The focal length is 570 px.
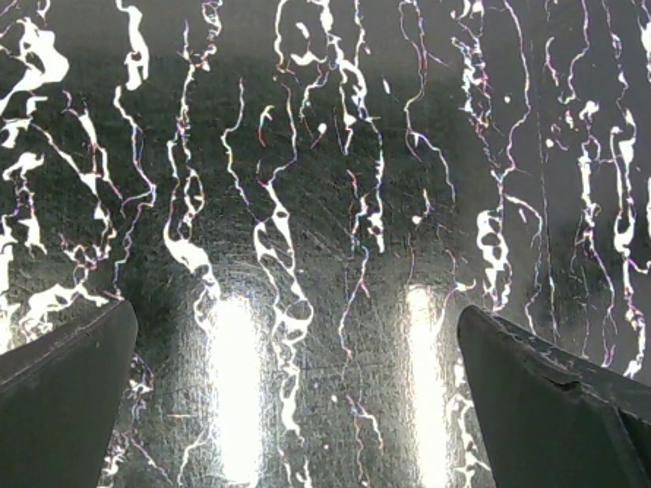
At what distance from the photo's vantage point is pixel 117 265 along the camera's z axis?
12.68 inches

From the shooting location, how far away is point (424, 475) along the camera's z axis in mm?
380

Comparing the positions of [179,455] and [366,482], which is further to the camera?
[366,482]

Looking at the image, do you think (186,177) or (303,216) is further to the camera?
(303,216)

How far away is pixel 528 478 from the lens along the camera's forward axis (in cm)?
10.8

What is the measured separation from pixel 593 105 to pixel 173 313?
0.368 meters

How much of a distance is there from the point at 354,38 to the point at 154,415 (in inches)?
10.91

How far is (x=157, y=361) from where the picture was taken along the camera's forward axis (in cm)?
32.5

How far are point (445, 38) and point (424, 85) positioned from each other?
0.139ft

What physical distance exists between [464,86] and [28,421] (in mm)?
393

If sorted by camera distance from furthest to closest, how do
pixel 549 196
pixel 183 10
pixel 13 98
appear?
1. pixel 549 196
2. pixel 183 10
3. pixel 13 98

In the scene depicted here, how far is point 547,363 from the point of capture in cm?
10.5

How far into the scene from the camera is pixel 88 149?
1.058 feet

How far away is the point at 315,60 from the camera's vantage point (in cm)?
38.1

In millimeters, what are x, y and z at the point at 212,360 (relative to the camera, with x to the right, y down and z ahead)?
(-67, 69, 336)

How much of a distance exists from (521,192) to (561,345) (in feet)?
0.389

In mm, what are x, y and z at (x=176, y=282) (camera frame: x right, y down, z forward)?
(-88, 23, 333)

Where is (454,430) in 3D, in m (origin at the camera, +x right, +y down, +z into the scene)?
(0.088, 0.127, 0.391)

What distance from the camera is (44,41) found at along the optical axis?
320 mm

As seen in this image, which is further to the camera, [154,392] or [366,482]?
[366,482]

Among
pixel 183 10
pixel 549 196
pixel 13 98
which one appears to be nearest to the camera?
pixel 13 98

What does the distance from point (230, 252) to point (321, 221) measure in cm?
6.3

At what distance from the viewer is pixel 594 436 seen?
0.276 ft
